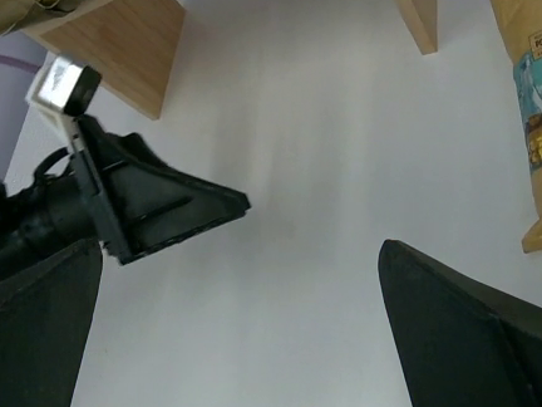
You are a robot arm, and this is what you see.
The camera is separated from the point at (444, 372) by 10.6cm.
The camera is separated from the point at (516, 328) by 8.4cm.
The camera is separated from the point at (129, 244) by 31.2cm.
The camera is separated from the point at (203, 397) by 48.7cm.
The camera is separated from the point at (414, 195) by 44.7cm.
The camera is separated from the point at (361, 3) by 56.4cm.
